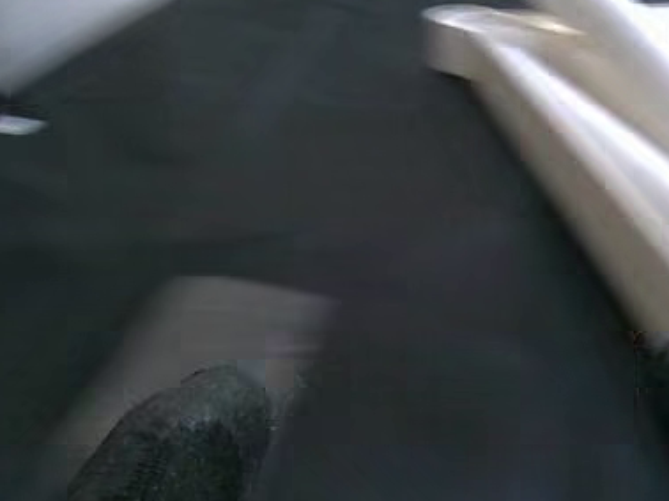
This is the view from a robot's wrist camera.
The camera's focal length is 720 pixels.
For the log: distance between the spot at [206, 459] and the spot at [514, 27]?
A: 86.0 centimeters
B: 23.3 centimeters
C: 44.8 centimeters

C

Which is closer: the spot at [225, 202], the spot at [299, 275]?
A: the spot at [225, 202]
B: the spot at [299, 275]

B

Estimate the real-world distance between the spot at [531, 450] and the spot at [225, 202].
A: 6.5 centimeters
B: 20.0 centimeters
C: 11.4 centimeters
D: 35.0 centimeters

B

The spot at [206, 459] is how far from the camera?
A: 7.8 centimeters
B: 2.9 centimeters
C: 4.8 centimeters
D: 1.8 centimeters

A

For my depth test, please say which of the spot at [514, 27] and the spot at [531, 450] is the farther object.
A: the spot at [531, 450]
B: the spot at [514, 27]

B

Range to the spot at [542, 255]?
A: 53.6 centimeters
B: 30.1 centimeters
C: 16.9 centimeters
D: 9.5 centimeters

B

